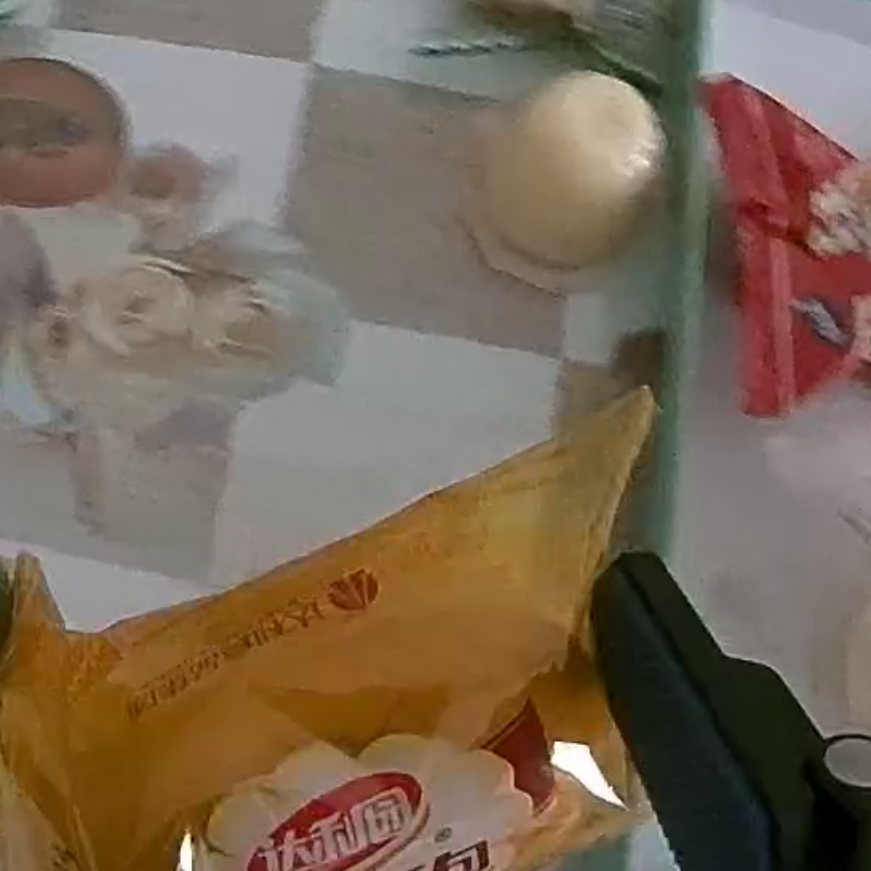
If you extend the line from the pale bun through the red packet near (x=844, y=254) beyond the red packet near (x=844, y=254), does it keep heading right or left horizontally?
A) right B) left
A) right

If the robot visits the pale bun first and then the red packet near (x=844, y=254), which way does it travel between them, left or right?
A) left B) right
B) right

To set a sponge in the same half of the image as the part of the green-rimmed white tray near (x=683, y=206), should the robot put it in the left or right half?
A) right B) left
A) right

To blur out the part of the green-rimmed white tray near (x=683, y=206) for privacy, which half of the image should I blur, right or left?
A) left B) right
B) right

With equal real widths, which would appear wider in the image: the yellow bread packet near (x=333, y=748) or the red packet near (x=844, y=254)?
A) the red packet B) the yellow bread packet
B) the yellow bread packet

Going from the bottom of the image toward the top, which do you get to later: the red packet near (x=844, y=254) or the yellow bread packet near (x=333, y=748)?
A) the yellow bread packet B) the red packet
B) the red packet

